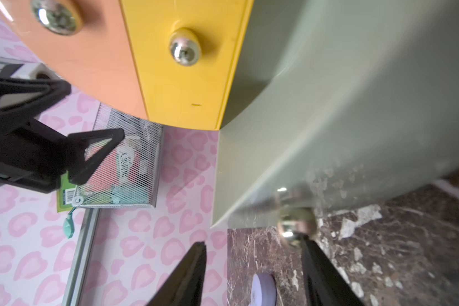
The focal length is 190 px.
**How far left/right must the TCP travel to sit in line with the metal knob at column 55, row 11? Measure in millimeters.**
left by 90 millimeters

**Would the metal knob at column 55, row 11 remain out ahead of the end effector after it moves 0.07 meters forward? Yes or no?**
no

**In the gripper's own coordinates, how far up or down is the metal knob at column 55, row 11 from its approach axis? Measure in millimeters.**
up by 101 millimeters

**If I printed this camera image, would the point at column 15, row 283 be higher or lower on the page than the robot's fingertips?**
lower

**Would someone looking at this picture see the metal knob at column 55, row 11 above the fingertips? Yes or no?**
yes

